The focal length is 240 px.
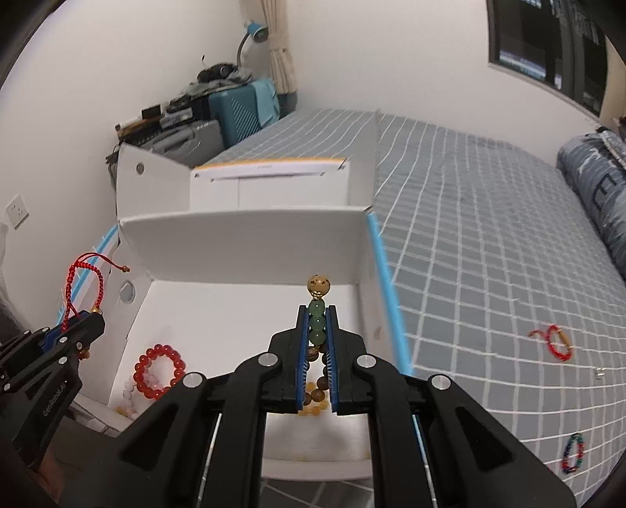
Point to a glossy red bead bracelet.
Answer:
[159, 369]

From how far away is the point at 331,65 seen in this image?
928 mm

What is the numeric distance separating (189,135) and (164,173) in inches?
19.52

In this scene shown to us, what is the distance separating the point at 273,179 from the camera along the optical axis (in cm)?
46.3

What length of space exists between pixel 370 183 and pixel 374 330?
15.7cm

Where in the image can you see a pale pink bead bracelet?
(127, 389)

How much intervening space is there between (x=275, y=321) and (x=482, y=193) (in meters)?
0.649

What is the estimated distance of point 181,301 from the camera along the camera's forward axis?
0.300m

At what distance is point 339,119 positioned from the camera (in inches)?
38.18

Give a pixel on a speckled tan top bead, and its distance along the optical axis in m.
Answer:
(318, 312), 0.111 m

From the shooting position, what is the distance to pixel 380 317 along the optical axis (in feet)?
0.608

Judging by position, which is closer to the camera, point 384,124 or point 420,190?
point 420,190

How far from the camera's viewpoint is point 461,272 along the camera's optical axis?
34.2cm

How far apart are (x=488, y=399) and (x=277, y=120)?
1.301m

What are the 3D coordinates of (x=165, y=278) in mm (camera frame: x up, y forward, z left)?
(-39, 322, 242)

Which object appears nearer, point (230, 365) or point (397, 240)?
point (230, 365)

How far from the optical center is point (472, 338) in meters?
0.248

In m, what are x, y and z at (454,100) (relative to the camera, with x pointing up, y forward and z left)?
(0.702, 0.806, -0.611)

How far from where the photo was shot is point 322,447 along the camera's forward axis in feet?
0.573

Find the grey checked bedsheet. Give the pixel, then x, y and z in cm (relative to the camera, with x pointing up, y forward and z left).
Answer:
(470, 254), at (0.0, 37.6, -27.1)

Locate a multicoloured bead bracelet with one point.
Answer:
(573, 457)
